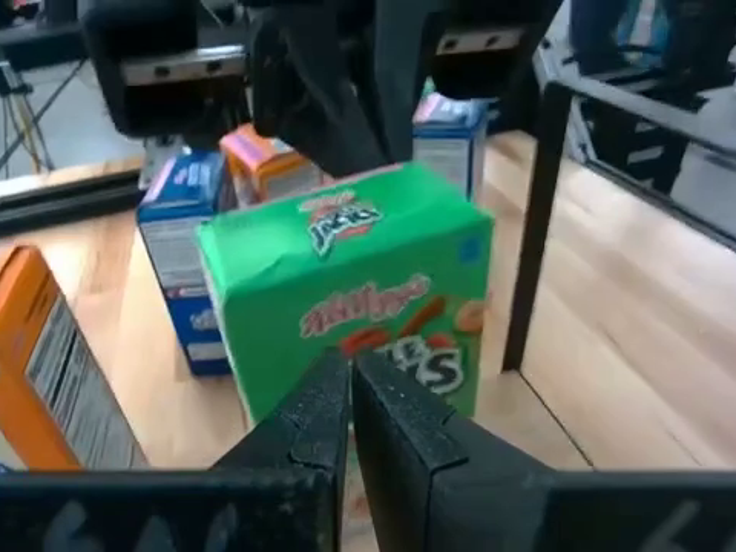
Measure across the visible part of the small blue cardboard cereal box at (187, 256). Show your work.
Actual size ≈ 12.1 cm
Edges: (187, 154), (187, 354)
Apparent size = 354 - 154 = 200 px
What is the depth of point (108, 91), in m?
0.188
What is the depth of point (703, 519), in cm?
3.6
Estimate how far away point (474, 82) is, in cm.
23.5
